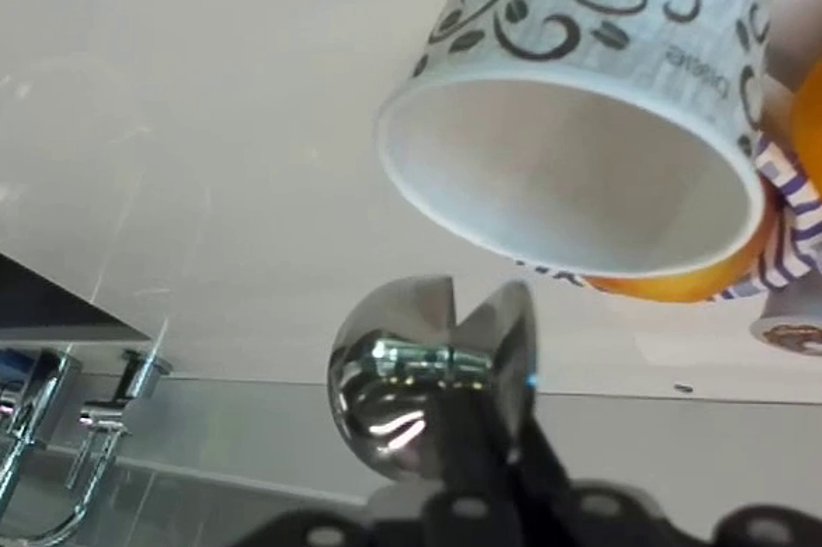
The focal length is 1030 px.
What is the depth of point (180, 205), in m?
0.614
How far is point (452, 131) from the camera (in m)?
0.252
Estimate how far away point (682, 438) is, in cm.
61.7
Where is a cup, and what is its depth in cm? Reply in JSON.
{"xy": [566, 126], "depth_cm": 26.2}
